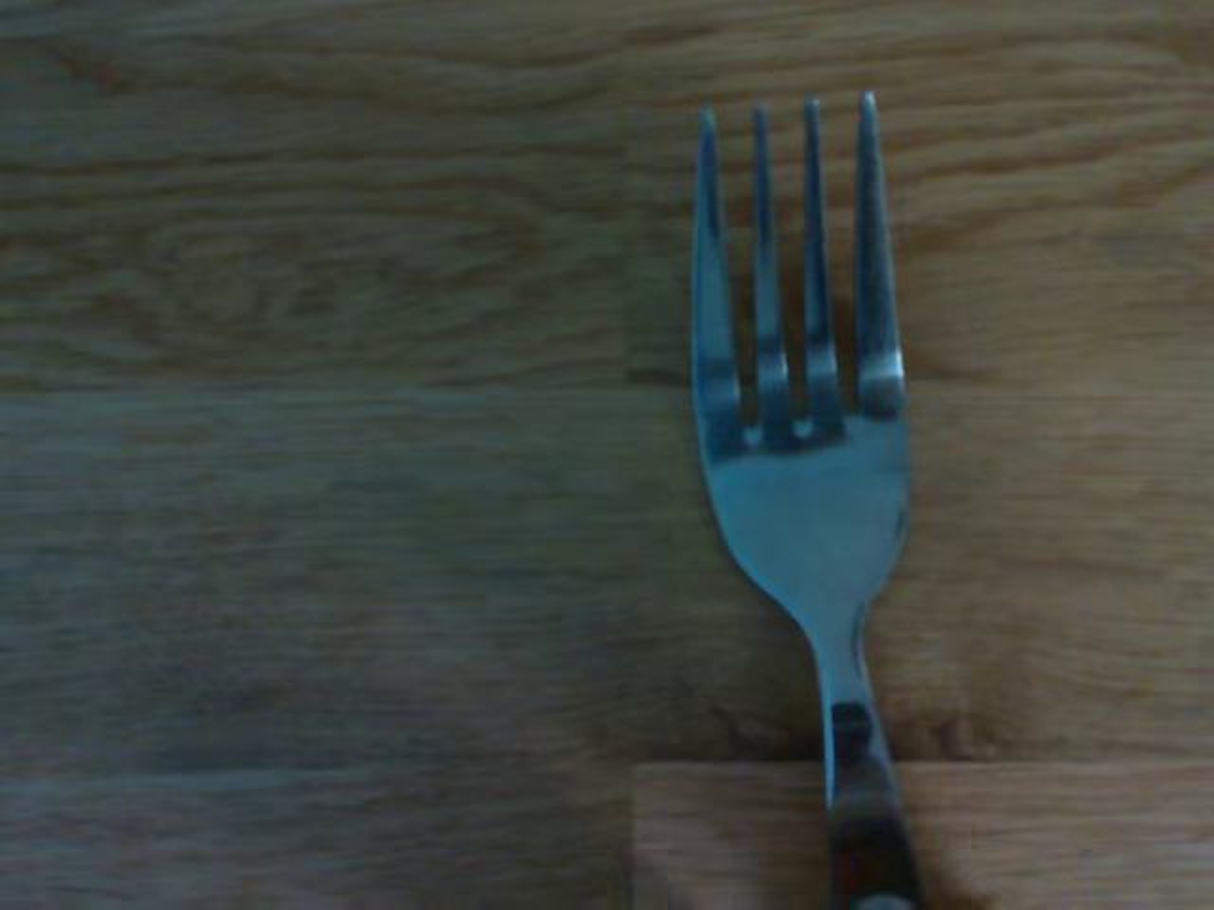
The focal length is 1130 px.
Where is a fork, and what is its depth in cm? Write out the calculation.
Pixel: (807, 491)
Edges: (716, 517), (907, 499)
Size in pixels = sqrt((907 - 716)^2 + (517 - 499)^2) = 192 px
True size ≈ 2.5 cm
Distance = focal length * true size / size in pixels = 1130 * 2.5 / 192 = 14.7 cm
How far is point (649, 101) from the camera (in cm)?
16.1
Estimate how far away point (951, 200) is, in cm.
15.8
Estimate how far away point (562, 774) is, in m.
0.150
